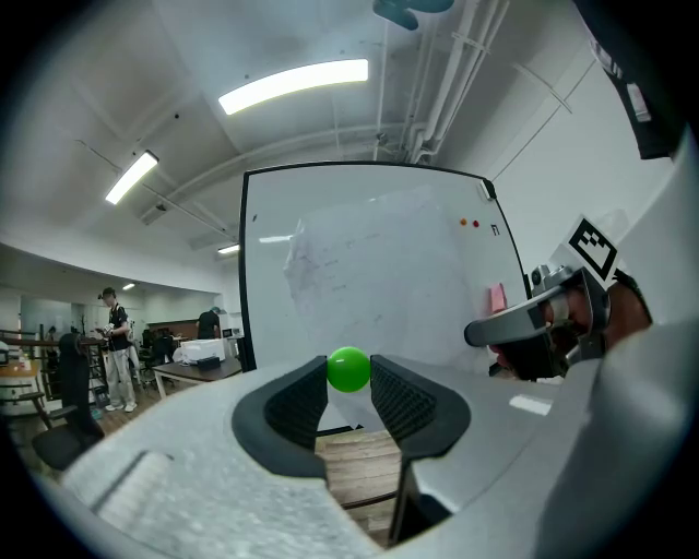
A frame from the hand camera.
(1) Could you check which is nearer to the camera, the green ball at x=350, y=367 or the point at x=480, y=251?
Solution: It's the green ball at x=350, y=367.
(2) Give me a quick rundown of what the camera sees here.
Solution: A gripper with dark jaws is in the foreground with a bright green ball between its tips, facing a whiteboard with a large sheet of paper on it. A hand holds a grey and black device on the right, near a black and white square marker. On the left is an open room with desks, chairs and a couple of people, under long ceiling lights.
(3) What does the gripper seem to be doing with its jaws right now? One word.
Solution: Gripping
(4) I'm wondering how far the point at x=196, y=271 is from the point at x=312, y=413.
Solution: Around 215.0 inches, point to point.
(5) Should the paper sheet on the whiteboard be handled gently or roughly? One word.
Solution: Gently
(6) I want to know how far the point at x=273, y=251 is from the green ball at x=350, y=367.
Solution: About 17.7 inches, straight-line.
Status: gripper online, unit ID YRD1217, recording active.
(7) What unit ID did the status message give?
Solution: YRD1217
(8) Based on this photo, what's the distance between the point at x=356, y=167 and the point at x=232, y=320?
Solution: About 202.1 inches, straight-line.
